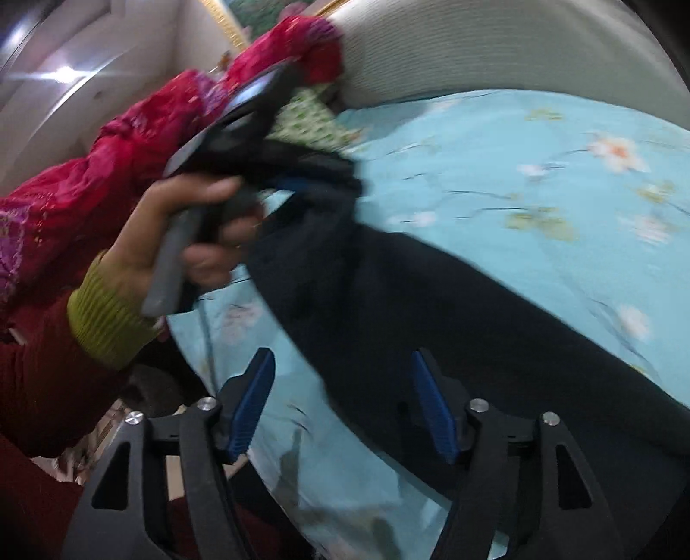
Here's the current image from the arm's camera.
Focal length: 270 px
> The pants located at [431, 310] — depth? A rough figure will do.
20 centimeters
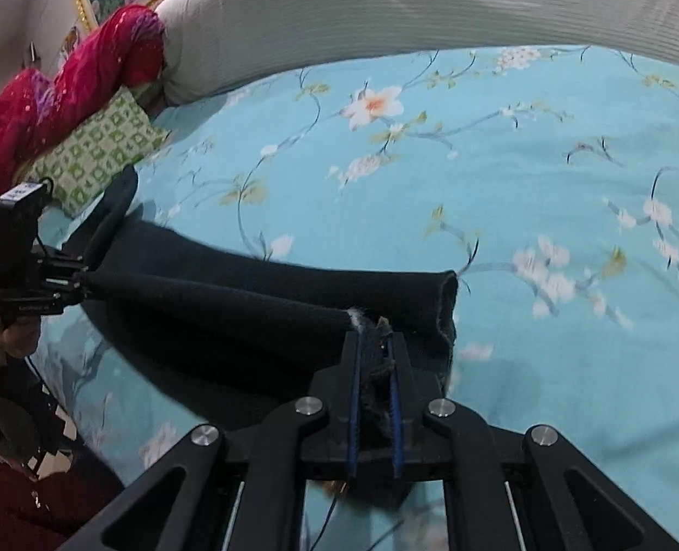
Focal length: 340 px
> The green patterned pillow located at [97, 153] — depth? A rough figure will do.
63 centimeters
